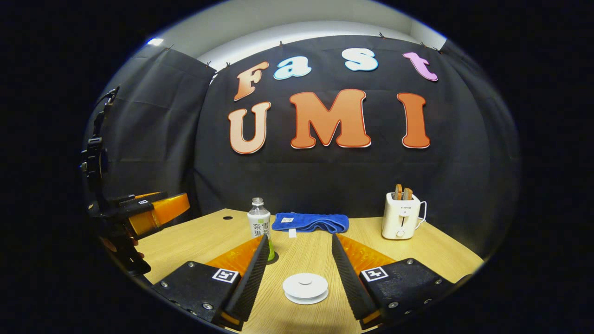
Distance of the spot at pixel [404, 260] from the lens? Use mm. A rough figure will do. approximately 63mm
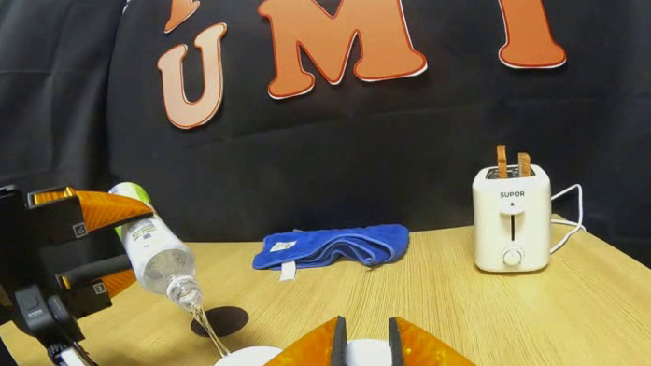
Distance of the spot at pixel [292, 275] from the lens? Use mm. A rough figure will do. approximately 570mm
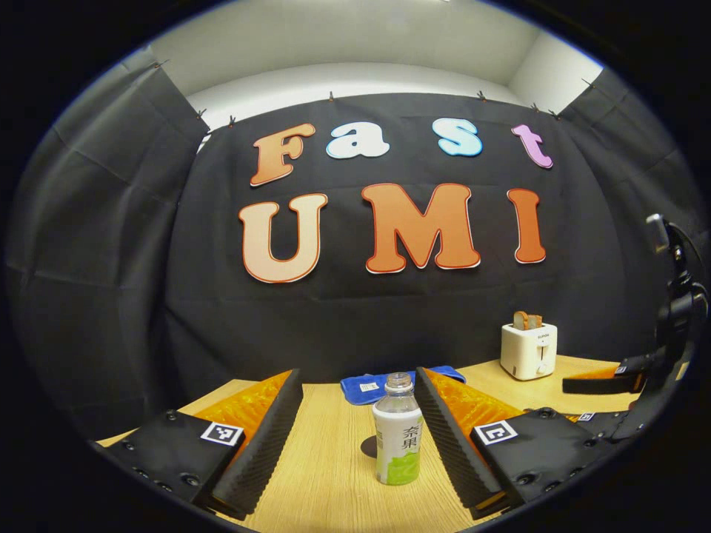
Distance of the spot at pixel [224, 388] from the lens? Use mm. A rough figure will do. approximately 565mm
